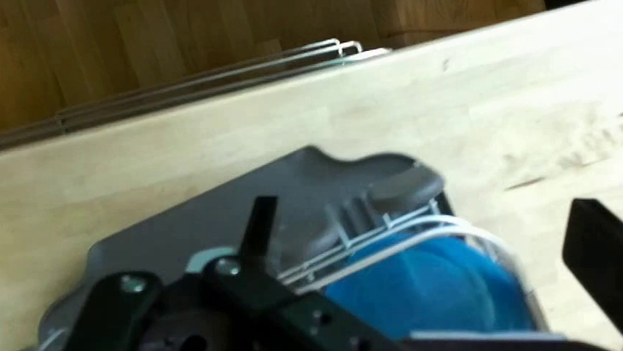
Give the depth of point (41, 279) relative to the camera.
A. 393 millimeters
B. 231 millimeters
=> A. 393 millimeters
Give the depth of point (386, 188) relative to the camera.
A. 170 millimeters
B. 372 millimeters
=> B. 372 millimeters
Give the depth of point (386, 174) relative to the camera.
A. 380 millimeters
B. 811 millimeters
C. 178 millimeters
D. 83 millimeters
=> A. 380 millimeters
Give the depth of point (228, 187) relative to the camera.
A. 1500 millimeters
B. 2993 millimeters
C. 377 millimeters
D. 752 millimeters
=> C. 377 millimeters
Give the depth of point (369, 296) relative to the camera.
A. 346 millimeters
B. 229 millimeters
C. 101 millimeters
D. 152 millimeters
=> A. 346 millimeters
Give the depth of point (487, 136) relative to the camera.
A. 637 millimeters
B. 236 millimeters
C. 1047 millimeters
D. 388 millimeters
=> D. 388 millimeters
